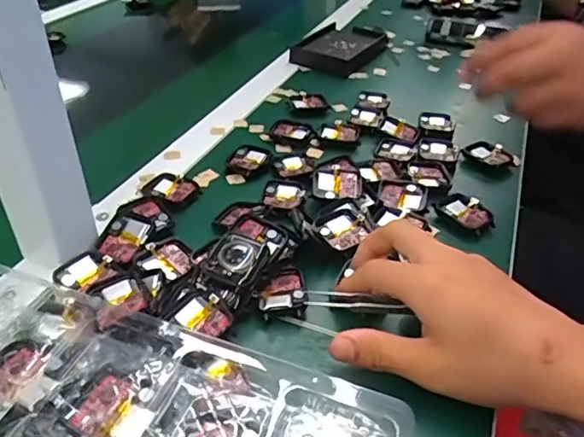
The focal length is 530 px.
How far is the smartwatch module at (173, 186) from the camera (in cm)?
46.9
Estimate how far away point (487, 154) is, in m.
0.540
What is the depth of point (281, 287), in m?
0.366
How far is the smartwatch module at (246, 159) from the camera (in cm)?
51.3
